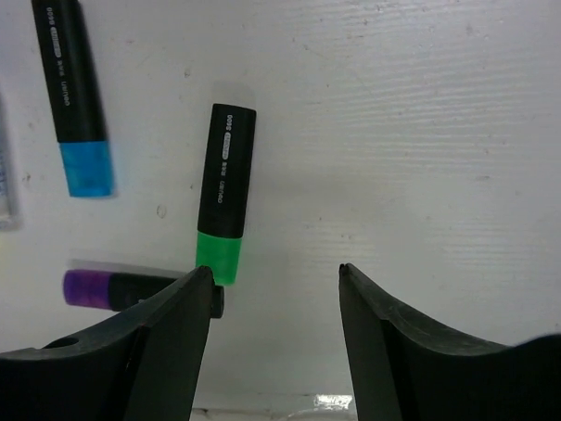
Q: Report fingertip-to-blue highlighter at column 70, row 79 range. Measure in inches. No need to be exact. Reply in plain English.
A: The separation between the fingertips and the blue highlighter at column 70, row 79 measures 6 inches.
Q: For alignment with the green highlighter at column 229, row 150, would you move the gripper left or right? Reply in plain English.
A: The green highlighter at column 229, row 150 lies to the gripper's left.
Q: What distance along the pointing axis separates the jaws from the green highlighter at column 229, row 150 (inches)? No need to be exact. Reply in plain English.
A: The forward offset of the green highlighter at column 229, row 150 from the gripper's fingertips along the gripper's axis is 3 inches.
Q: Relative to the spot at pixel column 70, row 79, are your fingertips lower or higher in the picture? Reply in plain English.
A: In the picture, the fingertips appear lower than the spot at pixel column 70, row 79.
